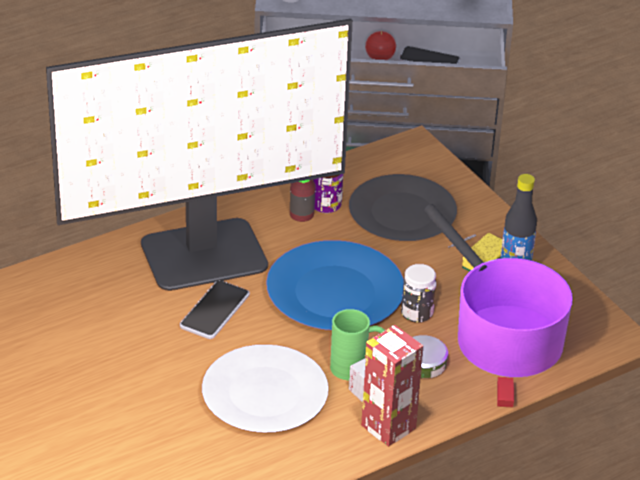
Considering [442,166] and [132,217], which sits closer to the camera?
[442,166]

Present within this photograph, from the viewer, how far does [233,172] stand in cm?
355.7

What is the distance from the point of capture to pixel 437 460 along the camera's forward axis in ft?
14.475

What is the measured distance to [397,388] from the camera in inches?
126.11

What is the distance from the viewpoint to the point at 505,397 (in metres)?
3.362

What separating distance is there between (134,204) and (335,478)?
2.205 ft

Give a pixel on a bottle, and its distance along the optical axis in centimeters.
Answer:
(302, 200), 372.3 centimeters

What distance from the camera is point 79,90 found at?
3.329 meters

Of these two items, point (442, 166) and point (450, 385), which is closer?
point (450, 385)

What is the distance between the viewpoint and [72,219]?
350.1 cm

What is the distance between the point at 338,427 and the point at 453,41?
1853 mm

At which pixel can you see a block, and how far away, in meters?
(505, 392), 3.372 meters

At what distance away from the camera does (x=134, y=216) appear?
199.84 inches

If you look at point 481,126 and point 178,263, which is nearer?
point 178,263

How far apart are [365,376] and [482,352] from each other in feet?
0.916

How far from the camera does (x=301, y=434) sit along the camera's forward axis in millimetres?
3300

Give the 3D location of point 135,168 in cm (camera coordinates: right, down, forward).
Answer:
(-33.7, -13.1, 347.6)

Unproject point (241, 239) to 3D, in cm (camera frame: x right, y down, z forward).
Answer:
(-15.3, -0.1, 369.2)

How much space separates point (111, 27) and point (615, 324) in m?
2.655
